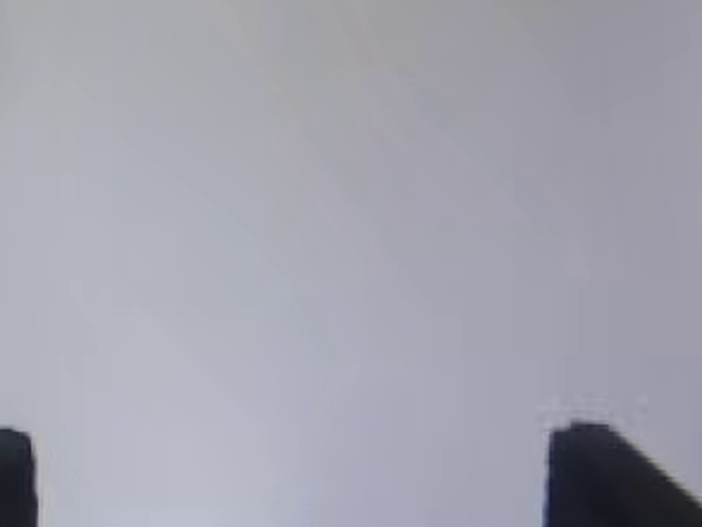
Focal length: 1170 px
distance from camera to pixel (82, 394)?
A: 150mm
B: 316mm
B

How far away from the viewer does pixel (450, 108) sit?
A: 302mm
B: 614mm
A

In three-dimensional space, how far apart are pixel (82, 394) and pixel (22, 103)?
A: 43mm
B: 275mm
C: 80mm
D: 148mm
C

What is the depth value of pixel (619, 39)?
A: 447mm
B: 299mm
B

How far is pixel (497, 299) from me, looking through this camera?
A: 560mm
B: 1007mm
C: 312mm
C

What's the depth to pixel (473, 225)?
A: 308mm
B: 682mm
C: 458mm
A

